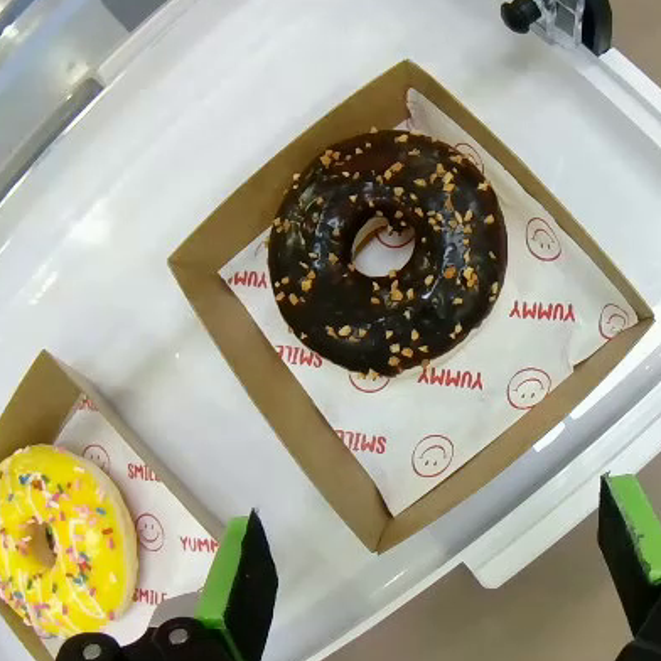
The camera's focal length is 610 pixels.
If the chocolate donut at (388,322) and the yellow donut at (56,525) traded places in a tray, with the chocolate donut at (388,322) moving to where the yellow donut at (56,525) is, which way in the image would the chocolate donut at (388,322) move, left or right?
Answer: left
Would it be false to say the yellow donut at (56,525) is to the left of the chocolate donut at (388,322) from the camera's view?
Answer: no
